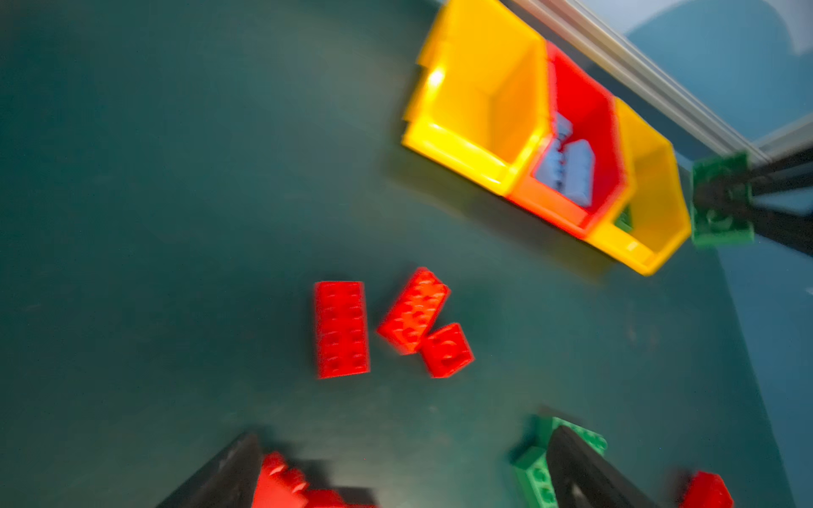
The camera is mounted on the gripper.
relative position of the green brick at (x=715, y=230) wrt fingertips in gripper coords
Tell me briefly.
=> 9.3 inches right, 0.8 inches up and 5.4 inches forward.
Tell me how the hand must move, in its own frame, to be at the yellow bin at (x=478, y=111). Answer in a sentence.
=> Move the gripper 4.1 inches right, 3.8 inches up and 13.5 inches forward.
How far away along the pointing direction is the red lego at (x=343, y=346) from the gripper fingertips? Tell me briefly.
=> Around 3.7 inches to go.
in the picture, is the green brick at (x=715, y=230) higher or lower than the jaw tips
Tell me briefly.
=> In the picture, the green brick at (x=715, y=230) appears higher than the jaw tips.
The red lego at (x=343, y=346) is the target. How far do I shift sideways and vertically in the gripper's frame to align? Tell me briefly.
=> It's 1.5 inches left and 1.7 inches down.
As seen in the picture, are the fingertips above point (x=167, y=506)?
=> Yes.
